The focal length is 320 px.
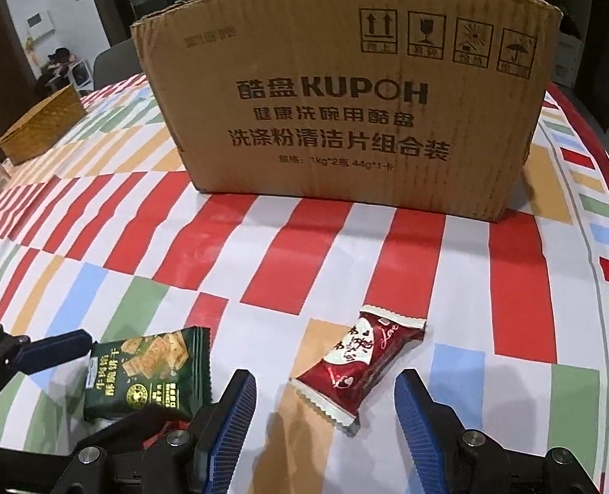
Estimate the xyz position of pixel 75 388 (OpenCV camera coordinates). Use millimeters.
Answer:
(-155, 86, 157)

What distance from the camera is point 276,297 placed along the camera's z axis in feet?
0.586

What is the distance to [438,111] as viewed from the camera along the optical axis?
0.466 feet

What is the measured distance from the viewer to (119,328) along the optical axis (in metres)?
0.182

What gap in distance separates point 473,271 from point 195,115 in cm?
19.6

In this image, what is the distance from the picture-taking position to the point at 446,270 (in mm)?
173

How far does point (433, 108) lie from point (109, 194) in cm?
30.6

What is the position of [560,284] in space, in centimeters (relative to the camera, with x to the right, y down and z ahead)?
(16.0, 1.7, 15.2)

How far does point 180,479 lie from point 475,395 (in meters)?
0.133

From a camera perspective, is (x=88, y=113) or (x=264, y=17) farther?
(x=88, y=113)

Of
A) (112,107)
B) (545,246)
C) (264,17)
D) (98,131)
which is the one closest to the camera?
(264,17)

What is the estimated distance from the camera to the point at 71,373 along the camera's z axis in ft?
0.539

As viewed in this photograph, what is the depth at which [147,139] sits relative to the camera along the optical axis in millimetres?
356

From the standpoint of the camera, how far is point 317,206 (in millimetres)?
219

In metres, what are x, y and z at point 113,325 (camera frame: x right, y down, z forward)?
(-0.130, 0.048, 0.184)

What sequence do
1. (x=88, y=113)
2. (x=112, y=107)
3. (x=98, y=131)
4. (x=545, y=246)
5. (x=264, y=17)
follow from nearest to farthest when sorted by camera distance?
(x=264, y=17)
(x=545, y=246)
(x=98, y=131)
(x=112, y=107)
(x=88, y=113)

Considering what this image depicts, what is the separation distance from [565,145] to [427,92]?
24.5cm

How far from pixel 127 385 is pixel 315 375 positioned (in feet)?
0.345

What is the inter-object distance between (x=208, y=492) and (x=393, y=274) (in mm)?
147

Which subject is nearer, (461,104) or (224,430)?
(224,430)

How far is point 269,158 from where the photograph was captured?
0.203 metres

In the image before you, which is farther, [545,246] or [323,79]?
[545,246]

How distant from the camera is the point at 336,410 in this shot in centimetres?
12.2
